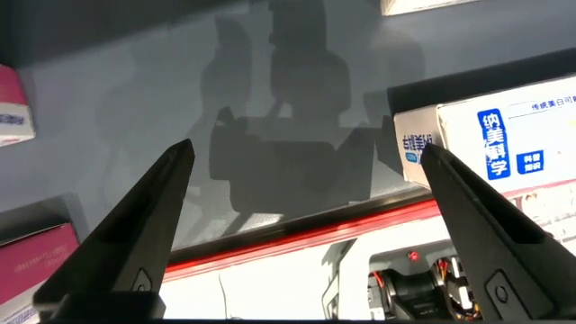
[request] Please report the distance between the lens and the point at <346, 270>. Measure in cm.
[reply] 88.2 cm or so.
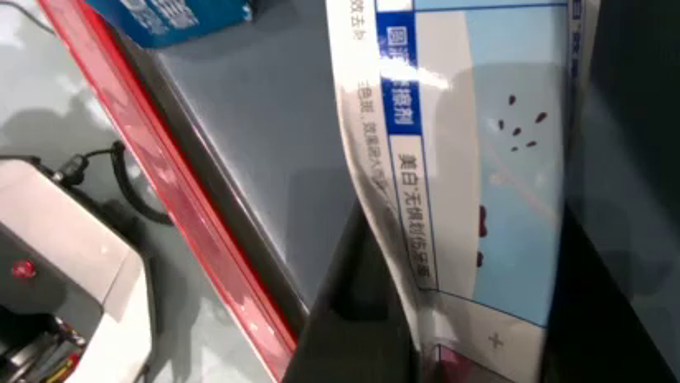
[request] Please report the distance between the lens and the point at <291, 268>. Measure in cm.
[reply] 18.5 cm or so.
